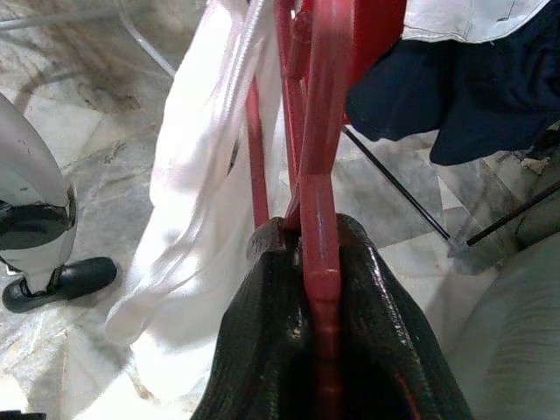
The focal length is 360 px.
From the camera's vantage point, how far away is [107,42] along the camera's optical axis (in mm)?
1008

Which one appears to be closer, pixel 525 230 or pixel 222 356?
pixel 222 356

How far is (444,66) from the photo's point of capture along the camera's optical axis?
477 millimetres

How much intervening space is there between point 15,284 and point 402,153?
1115 millimetres

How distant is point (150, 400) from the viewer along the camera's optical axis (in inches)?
25.72

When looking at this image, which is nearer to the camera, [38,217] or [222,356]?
[222,356]

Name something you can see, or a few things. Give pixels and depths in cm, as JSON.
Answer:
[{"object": "thin red bar", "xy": [319, 220], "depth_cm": 6.6}]

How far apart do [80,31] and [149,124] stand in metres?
0.373

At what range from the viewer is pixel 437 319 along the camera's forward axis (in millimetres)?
939

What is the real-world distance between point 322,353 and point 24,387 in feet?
2.474

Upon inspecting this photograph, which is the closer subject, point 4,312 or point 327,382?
point 327,382

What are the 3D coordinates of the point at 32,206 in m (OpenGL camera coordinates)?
(-0.255, 0.006, -0.359)

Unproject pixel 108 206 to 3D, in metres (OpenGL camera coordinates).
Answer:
(-0.389, 0.010, -0.785)

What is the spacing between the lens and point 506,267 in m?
0.947

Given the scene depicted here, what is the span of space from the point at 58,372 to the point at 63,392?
36mm

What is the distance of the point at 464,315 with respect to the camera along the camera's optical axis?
973mm

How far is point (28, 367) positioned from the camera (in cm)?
61.6

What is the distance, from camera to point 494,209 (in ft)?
4.046
